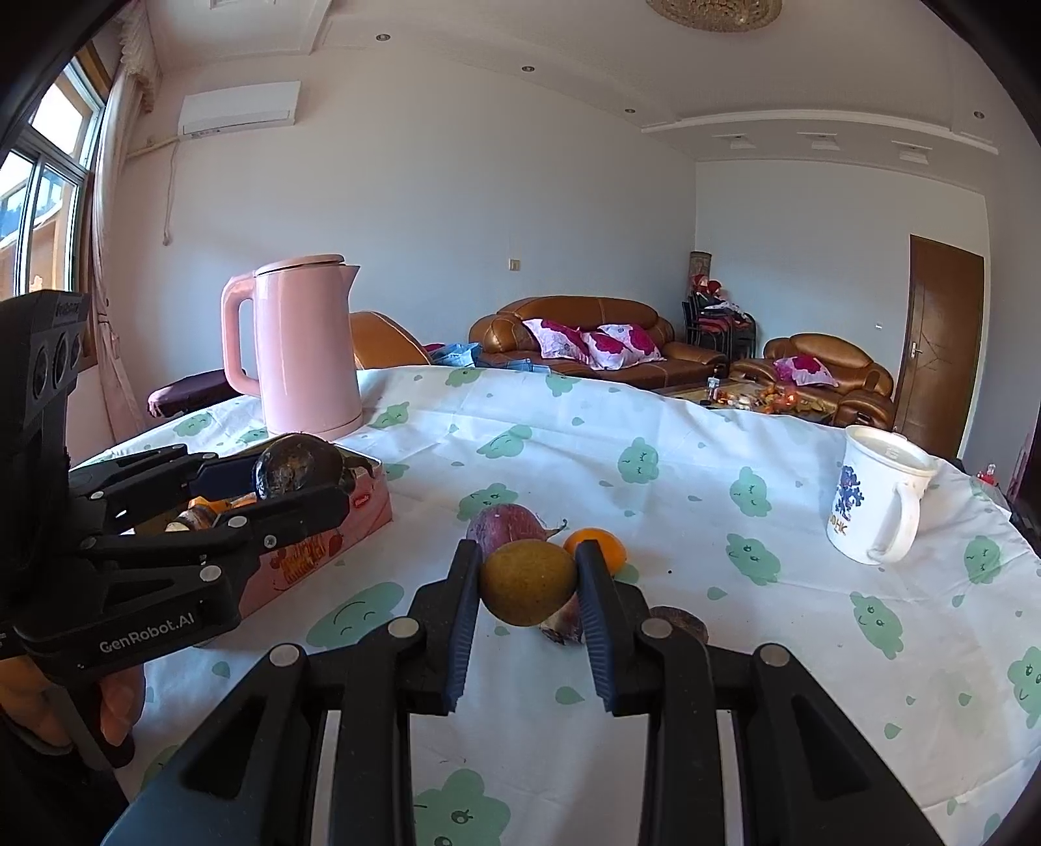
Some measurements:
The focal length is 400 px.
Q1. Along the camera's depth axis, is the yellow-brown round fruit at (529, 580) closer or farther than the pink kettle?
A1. closer

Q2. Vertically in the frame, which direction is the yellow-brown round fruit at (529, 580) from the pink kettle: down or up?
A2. down

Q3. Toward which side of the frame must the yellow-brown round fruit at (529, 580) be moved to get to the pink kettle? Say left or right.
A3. left

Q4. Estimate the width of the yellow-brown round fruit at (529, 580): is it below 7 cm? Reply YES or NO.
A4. YES

